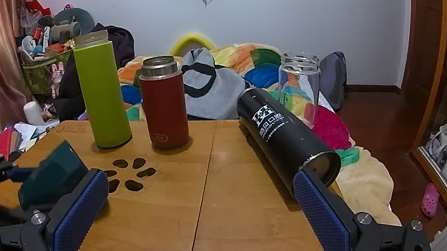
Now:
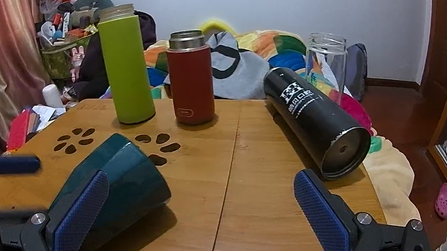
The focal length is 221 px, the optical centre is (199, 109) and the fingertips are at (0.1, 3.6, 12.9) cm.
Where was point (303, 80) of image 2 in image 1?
[275, 102]
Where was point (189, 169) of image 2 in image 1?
[164, 194]
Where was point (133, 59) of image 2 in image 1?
[107, 85]
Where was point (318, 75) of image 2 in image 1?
[294, 88]
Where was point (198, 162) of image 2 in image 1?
[173, 187]
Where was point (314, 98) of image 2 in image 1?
[284, 122]
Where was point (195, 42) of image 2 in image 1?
[168, 69]
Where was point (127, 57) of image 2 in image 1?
[102, 83]
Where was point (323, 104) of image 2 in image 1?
[293, 128]
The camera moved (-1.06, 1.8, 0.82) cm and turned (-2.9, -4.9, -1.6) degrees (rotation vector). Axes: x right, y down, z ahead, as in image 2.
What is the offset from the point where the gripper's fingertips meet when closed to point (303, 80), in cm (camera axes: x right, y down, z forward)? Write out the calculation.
Same point in image 1: (275, 102)
Lens distortion: too large to triangulate
Depth by eye ~ 27.1 cm
Right of the camera ~ 13.9 cm
Down from the camera ~ -3.9 cm
From the fingertips = (right, down, depth) - fingertips = (13.9, -3.9, 27.1) - (0.1, 3.6, 12.9) = (13.8, -7.5, 14.2) cm
Would the fingertips close on that exact spot? no
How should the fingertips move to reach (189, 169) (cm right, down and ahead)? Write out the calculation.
Same point in image 1: (164, 194)
Lens distortion: too large to triangulate
Depth by eye ~ 23.3 cm
Right of the camera ~ -1.1 cm
Down from the camera ~ 6.5 cm
From the fingertips = (right, down, depth) - fingertips = (-1.1, 6.5, 23.3) - (0.1, 3.6, 12.9) = (-1.2, 2.9, 10.4) cm
Would the fingertips close on that exact spot? no
